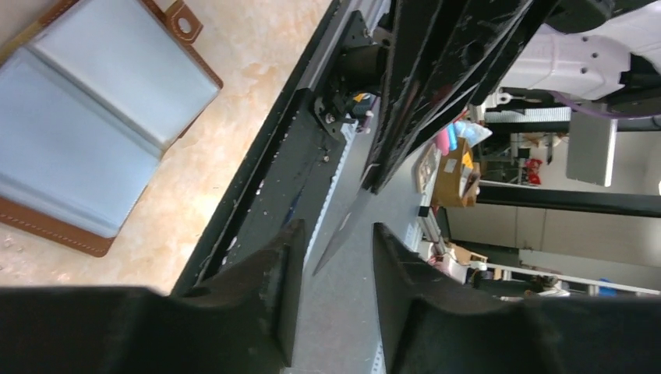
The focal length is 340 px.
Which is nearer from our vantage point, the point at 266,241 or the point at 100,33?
the point at 100,33

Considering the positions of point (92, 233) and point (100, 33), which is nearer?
point (100, 33)

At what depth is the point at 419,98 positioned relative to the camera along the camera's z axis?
152mm

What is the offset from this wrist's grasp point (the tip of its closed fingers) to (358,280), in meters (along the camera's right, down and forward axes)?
(0.038, 0.139, 0.425)

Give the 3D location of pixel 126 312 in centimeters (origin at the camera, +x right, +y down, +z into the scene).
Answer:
(-2.0, 1.2, 3.2)

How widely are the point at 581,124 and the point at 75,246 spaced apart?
3.595 ft

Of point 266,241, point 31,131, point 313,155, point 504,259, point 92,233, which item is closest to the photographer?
point 31,131

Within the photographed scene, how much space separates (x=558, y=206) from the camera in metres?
4.335

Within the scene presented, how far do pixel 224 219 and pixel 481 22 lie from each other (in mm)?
267

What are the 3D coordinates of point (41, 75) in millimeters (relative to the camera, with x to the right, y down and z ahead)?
(-158, -60, 179)

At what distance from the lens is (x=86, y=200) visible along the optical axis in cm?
20.3

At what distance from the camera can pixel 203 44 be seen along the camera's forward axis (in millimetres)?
281

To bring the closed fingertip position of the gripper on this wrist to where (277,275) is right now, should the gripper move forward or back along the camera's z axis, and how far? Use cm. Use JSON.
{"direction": "back", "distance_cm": 6.1}

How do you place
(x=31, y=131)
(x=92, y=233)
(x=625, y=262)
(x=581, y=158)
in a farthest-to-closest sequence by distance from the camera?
(x=625, y=262) → (x=581, y=158) → (x=92, y=233) → (x=31, y=131)

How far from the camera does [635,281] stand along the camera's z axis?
3912mm

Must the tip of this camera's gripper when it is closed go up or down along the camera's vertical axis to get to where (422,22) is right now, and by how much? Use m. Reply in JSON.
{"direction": "up", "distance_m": 0.088}

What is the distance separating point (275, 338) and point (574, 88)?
45.1 centimetres

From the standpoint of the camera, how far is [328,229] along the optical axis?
0.473m

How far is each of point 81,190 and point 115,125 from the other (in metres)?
0.045

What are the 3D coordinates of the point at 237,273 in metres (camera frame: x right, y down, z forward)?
(-0.026, 0.022, 0.087)

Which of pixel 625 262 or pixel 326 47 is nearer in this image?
pixel 326 47

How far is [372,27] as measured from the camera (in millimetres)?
544

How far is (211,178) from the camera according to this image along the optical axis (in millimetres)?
300

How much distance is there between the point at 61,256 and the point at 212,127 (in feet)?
0.477

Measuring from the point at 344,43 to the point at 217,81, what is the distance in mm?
259

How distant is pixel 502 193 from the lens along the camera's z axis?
15.593ft

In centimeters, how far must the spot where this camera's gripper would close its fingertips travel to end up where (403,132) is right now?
5.6
